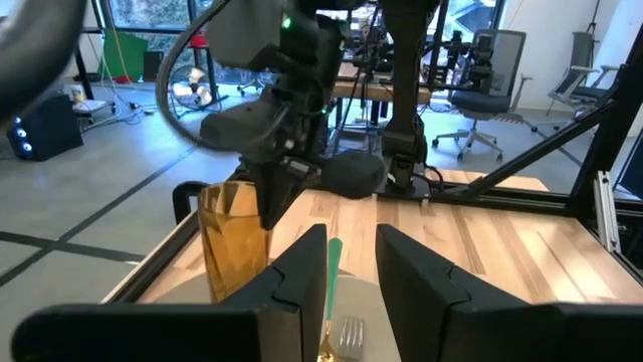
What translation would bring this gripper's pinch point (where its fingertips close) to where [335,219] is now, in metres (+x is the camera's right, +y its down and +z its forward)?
(0.012, 0.050, 0.528)

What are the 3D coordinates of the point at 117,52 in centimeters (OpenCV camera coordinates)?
(-275.8, -175.2, 429.9)

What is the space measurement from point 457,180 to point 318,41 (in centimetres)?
61.2

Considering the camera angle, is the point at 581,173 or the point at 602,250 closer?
the point at 602,250

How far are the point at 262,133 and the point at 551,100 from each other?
4763mm

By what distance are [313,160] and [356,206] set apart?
1.240 feet

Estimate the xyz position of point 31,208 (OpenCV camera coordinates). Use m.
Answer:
(-1.914, 0.161, 2.110)

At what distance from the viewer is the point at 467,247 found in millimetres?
572

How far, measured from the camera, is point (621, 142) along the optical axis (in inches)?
23.35

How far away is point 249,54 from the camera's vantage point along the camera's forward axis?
22.7 centimetres

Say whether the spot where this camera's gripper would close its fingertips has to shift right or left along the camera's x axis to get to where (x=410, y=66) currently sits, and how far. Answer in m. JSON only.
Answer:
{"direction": "right", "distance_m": 0.136}

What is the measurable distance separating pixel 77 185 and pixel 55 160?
0.63 m

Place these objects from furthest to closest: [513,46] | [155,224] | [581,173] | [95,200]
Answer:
1. [513,46]
2. [95,200]
3. [155,224]
4. [581,173]

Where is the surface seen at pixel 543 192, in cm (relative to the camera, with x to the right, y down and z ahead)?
(49.0, 1.9, 71.9)

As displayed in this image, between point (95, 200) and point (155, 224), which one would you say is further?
point (95, 200)

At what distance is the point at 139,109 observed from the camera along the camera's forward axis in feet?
12.67

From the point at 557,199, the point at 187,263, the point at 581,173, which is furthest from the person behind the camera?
the point at 557,199

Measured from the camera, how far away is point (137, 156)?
288.6 centimetres

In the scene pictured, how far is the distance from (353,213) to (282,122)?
0.40m

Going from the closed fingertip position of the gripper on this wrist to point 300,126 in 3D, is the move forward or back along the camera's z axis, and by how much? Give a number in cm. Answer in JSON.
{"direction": "forward", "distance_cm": 19.9}

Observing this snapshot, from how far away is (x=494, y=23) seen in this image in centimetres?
375.4

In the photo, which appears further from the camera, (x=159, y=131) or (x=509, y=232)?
(x=159, y=131)

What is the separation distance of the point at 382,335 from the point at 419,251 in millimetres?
341

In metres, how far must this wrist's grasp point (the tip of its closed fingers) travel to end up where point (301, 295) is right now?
0.05

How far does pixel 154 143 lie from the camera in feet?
10.44

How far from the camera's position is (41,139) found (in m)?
2.70

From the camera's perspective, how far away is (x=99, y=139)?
10.537ft
